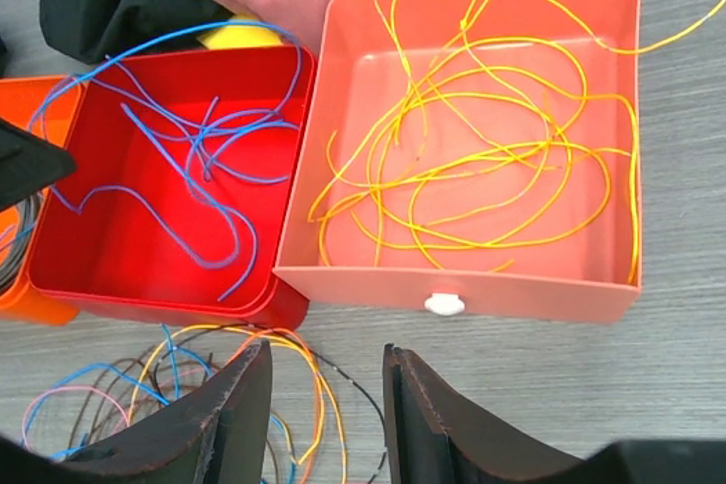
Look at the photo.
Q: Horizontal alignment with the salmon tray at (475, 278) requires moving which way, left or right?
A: right
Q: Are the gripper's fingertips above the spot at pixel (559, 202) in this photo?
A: no
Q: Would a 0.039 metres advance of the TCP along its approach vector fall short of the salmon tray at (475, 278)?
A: yes
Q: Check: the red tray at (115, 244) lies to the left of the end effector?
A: yes
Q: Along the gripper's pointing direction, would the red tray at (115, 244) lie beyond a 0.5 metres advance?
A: no
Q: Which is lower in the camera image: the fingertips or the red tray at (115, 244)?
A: the fingertips
